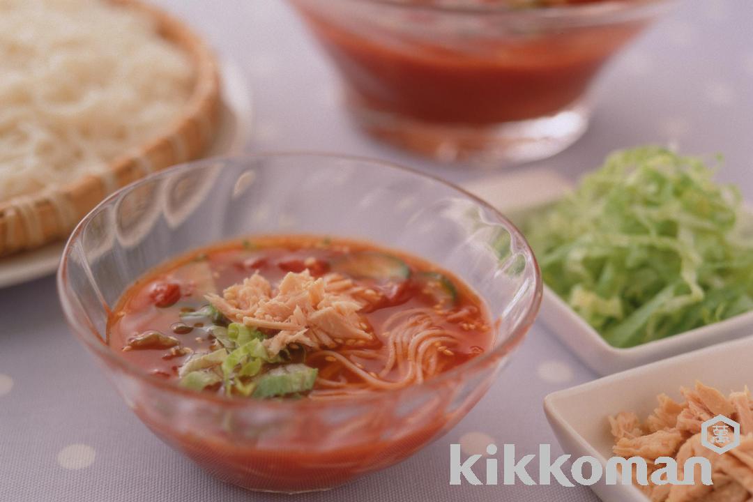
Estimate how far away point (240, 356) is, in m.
0.462
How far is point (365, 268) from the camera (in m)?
0.519
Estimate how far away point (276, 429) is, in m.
0.498
